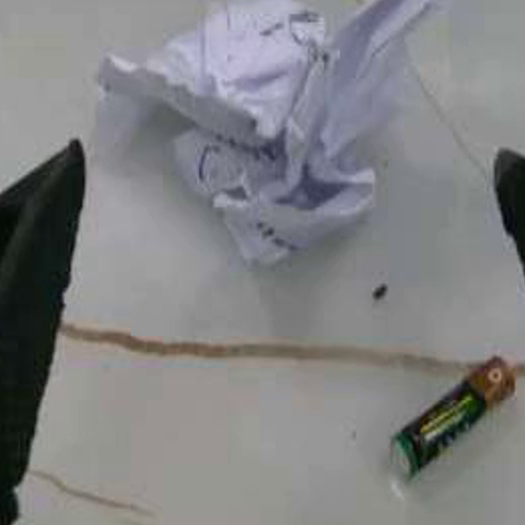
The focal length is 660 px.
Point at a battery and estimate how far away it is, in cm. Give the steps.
Pixel: (455, 419)
Edge pixels: (405, 455), (509, 367)
Size in the image = √((509 − 405)² + (455 − 367)²) = 136 px
Actual size ≈ 4.5 cm
Depth = focal length × actual size ÷ size in the image = 660 × 4.5 ÷ 136 = 21.8 cm
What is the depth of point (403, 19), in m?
0.234
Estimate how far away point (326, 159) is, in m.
0.249
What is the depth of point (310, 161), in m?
0.244
